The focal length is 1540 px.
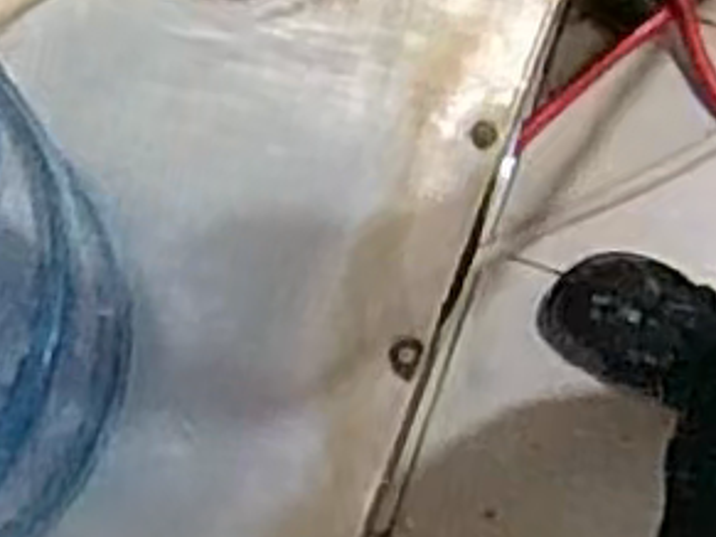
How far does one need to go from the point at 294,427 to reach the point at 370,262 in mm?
94

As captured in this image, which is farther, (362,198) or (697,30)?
(697,30)

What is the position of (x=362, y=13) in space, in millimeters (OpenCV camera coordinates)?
(3, -138, 830)

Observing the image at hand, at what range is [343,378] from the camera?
0.796 meters

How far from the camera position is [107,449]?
0.795 m

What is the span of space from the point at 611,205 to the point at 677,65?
0.155 metres

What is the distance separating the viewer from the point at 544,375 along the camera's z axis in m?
1.494

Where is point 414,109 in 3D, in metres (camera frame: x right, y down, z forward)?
(0.030, -0.085, 0.822)

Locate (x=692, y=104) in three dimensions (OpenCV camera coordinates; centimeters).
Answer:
(33.2, -16.2, 150.8)

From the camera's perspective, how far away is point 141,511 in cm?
79.5

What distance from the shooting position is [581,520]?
57.20 inches

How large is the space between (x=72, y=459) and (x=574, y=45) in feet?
2.799

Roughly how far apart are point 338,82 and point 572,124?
2.334 ft

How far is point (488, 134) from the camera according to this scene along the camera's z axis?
0.796 m

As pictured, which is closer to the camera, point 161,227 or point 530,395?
point 161,227

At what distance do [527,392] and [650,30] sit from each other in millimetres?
374

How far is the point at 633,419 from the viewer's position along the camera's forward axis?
148.0cm

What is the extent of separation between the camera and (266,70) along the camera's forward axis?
0.829 metres

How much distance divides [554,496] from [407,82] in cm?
72.8

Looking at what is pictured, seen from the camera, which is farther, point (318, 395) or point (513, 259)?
point (513, 259)

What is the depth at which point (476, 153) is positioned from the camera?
812 millimetres
